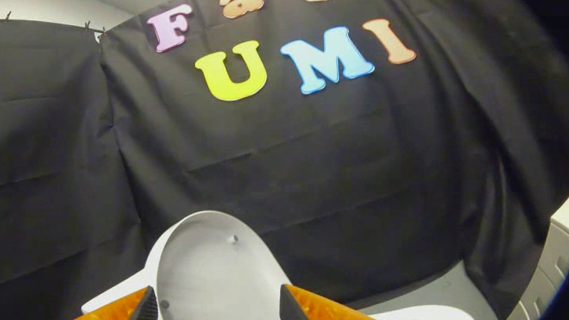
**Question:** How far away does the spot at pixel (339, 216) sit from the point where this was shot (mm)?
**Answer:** Roughly 1059 mm

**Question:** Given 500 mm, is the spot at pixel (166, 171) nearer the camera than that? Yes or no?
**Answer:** No

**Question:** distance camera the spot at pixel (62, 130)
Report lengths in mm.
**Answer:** Roughly 748 mm

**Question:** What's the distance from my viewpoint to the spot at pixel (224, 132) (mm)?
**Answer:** Roughly 1066 mm

